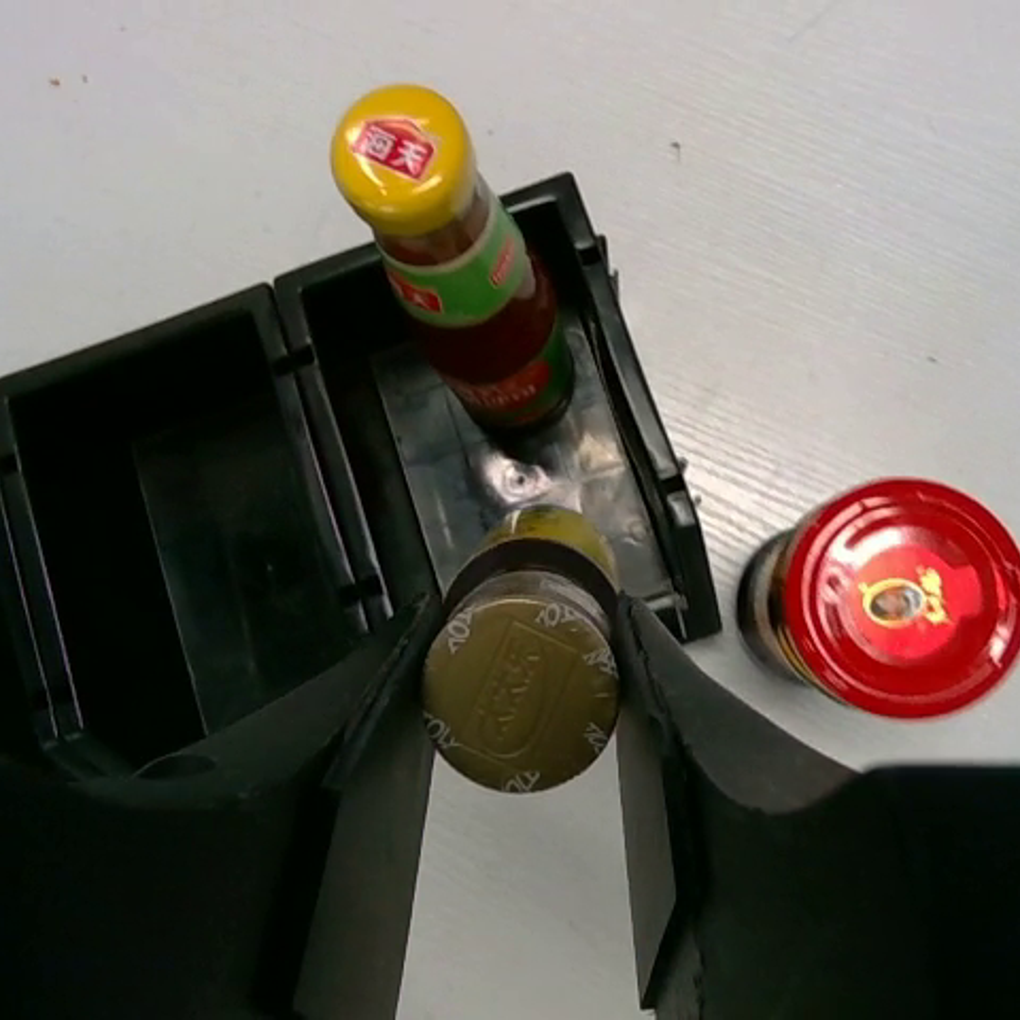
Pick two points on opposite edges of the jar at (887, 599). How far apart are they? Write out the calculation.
Physical size ≈ 6.5 cm
Edge pixels: (841, 702), (939, 484)
Size in the image = √((939 - 841)² + (702 - 484)²) = 239 px
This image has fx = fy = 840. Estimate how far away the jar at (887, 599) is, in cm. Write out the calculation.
Distance = focal length × physical size / size in the image = 840 × 6.5 / 239 = 22.8 cm
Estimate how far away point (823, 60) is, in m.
0.385
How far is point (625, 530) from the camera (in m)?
0.366
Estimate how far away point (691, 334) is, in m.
0.375
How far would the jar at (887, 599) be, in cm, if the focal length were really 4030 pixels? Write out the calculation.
Distance = focal length × physical size / size in the image = 4030 × 6.5 / 239 = 109.6 cm
